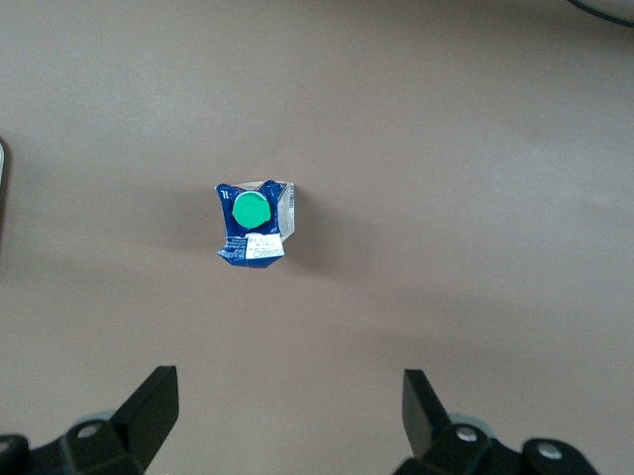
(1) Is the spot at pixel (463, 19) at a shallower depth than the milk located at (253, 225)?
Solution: No.
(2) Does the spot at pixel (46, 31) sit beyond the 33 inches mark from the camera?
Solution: No.
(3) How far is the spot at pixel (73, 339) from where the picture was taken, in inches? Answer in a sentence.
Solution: In camera coordinates, the spot at pixel (73, 339) has a depth of 22.4 inches.
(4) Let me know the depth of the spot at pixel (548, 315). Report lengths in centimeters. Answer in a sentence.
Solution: The spot at pixel (548, 315) is at a depth of 56.9 centimeters.
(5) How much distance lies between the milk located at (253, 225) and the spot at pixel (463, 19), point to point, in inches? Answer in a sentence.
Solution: A string stretched from the milk located at (253, 225) to the spot at pixel (463, 19) would measure 16.3 inches.
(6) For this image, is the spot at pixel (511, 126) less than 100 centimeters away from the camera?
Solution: Yes.
